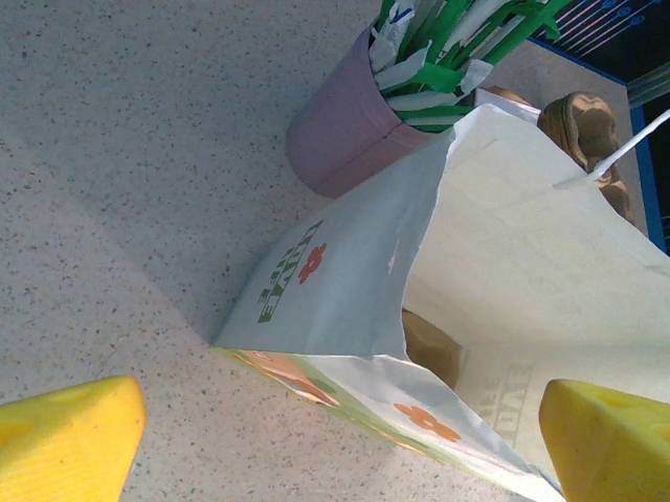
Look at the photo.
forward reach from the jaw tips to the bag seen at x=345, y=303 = 6.7 cm
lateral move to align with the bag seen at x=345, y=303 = right 0.2 cm
